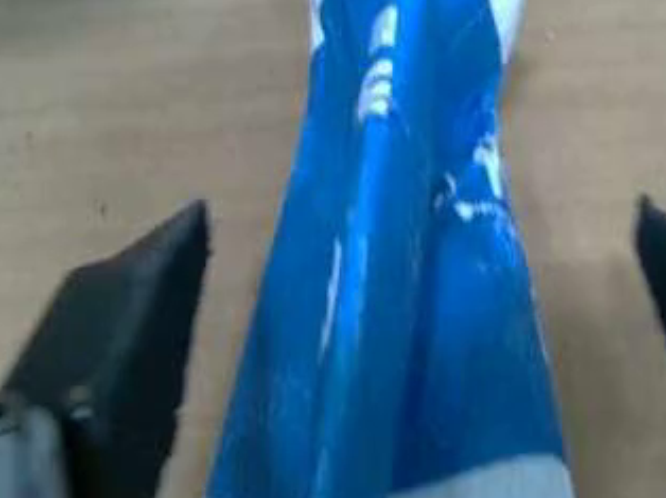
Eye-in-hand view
the packet at (x=401, y=257) depth from viewpoint:
109 millimeters
sensor-to-point at (x=113, y=223) distance:
176 millimeters
the point at (x=268, y=348) z-depth:
139 millimeters
the point at (x=119, y=363) depth estimate:
94 millimeters
the point at (x=119, y=363) distance from the point at (x=153, y=357):
11 millimeters
the point at (x=153, y=357)/the point at (x=71, y=64) farther from lens:
The point at (x=71, y=64)
